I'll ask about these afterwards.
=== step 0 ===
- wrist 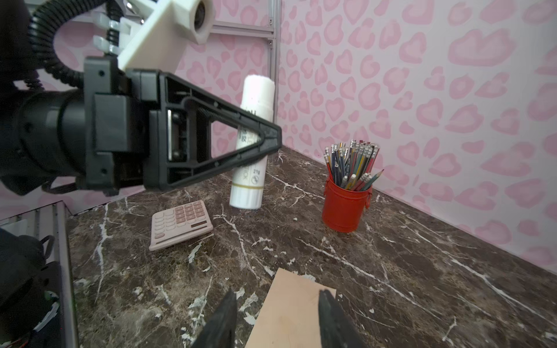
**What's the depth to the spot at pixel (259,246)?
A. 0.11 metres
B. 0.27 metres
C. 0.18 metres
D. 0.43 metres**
D

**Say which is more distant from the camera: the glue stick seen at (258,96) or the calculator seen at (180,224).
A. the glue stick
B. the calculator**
B

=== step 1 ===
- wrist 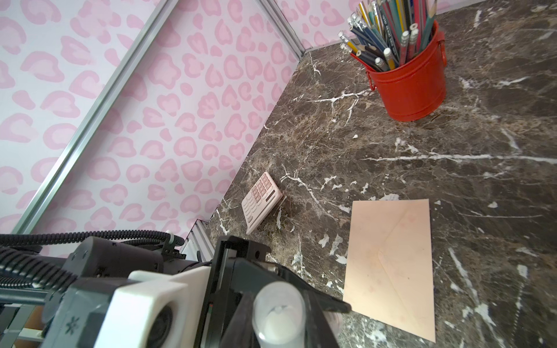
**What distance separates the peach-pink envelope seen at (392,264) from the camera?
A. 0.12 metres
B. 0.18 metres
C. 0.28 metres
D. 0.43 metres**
C

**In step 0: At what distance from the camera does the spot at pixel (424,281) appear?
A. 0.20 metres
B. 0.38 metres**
B

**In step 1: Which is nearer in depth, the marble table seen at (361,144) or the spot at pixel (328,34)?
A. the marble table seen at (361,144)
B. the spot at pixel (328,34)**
A

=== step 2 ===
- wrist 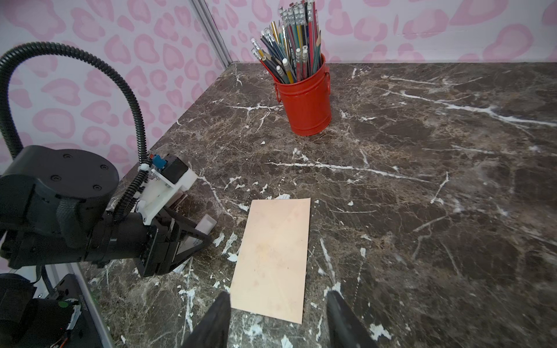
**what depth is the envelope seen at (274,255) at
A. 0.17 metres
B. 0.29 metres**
B

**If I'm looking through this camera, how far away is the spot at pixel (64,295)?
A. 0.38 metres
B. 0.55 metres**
A

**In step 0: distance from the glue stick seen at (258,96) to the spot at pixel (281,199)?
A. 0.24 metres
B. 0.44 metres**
B

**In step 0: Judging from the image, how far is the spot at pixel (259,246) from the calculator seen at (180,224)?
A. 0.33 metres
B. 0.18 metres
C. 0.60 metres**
B

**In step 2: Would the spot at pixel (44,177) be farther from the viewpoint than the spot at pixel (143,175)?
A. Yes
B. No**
B

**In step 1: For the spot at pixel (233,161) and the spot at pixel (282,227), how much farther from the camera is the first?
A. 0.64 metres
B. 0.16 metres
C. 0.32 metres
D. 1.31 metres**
C

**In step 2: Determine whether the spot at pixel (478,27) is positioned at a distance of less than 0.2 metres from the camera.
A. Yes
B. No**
B

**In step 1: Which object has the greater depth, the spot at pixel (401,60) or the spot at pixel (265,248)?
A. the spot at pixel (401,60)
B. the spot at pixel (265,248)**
A

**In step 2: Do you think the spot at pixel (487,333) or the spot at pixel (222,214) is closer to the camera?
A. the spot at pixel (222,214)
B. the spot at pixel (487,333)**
B

